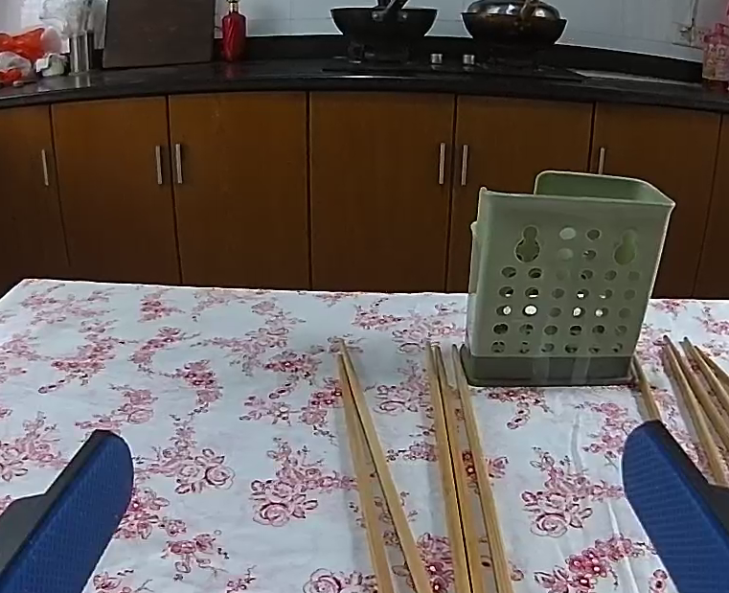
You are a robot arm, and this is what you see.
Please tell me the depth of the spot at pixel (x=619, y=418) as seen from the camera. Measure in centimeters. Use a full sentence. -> By my estimate, the spot at pixel (x=619, y=418) is 36.6 cm from the camera.
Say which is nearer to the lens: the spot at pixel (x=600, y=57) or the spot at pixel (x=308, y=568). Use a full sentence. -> Of the spot at pixel (x=600, y=57) and the spot at pixel (x=308, y=568), the shallower in depth is the spot at pixel (x=308, y=568).
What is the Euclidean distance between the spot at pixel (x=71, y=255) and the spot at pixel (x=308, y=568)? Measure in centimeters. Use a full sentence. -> A straight line from the spot at pixel (x=71, y=255) to the spot at pixel (x=308, y=568) would be 160.6 cm long.
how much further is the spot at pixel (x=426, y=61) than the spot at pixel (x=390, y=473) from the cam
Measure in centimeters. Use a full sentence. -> Seen from the camera, the spot at pixel (x=426, y=61) lies further off than the spot at pixel (x=390, y=473) by about 126.6 cm.
